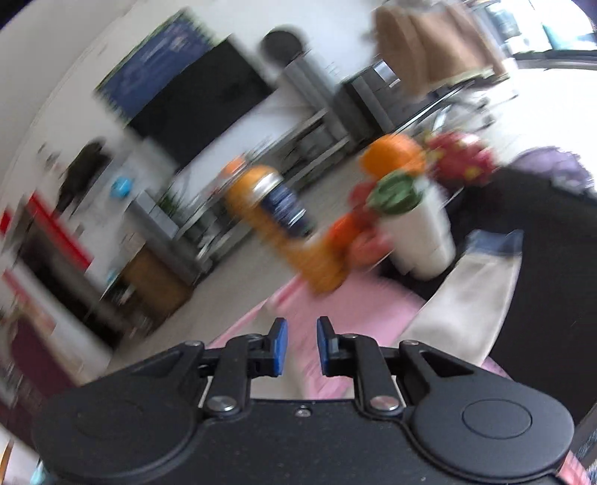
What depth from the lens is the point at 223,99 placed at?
1979mm

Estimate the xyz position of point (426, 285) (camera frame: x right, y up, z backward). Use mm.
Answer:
(182, -42, -390)

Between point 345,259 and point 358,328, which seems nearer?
point 358,328

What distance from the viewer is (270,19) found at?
1.76m

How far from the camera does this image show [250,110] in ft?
6.85

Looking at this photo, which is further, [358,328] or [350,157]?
[350,157]

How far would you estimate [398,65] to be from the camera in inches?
44.46

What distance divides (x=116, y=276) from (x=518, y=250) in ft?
9.41

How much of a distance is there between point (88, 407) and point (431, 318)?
0.37 meters

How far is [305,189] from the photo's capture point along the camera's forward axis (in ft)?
7.76

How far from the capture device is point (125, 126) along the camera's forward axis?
1.91m

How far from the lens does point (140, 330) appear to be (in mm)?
2343

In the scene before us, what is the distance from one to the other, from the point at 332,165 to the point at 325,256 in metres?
2.04

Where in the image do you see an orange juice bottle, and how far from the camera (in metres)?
(283,227), 0.460 metres

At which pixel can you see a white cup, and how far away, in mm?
(417, 238), 350 mm

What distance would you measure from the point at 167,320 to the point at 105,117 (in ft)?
6.59

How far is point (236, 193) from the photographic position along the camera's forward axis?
1.429 ft

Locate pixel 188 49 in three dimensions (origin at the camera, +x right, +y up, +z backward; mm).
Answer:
(-998, 1793, -1752)

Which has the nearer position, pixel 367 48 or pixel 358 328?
pixel 358 328
